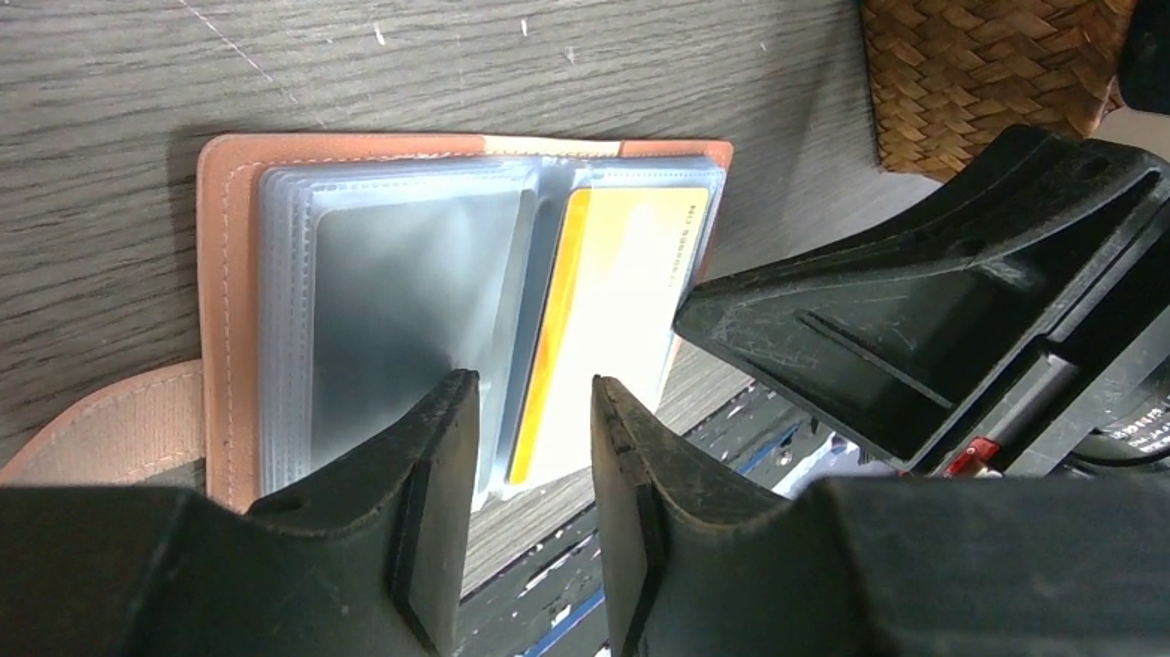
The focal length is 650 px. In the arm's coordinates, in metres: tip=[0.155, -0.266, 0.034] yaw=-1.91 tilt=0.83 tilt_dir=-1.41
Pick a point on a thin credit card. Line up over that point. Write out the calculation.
Thin credit card: pixel (631, 236)
Going straight down, the gripper lands at: (498, 366)
Error right in the image ≈ 0.045 m
Error up in the image ≈ 0.021 m
Image right, in the arm's axes = (cos(yaw), sin(yaw)) = (cos(-1.91), sin(-1.91)) = (-0.333, -0.943)
Image up, in the arm's axes = (-sin(yaw), cos(yaw)) = (0.943, -0.333)
Move = error right * image right + error up * image up = 0.045 * (-0.333, -0.943) + 0.021 * (0.943, -0.333) = (0.005, -0.049) m
Goal = tip + move = (0.155, -0.266) + (0.005, -0.049) = (0.160, -0.315) m
Distance to move = sqrt(0.005^2 + (-0.049)^2) = 0.049 m
Lined up to begin with (within 0.02 m)? 0.049 >= 0.02, so no
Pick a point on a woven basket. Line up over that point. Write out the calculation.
Woven basket: pixel (995, 21)
Going straight down, the gripper lands at: (498, 366)
Error right in the image ≈ 0.182 m
Error up in the image ≈ 0.068 m
Image right, in the arm's axes = (cos(yaw), sin(yaw)) = (cos(-1.91), sin(-1.91)) = (-0.333, -0.943)
Image up, in the arm's axes = (-sin(yaw), cos(yaw)) = (0.943, -0.333)
Move = error right * image right + error up * image up = 0.182 * (-0.333, -0.943) + 0.068 * (0.943, -0.333) = (0.004, -0.194) m
Goal = tip + move = (0.155, -0.266) + (0.004, -0.194) = (0.159, -0.460) m
Distance to move = sqrt(0.004^2 + (-0.194)^2) = 0.194 m
Lined up to begin with (within 0.02 m)? 0.194 >= 0.02, so no
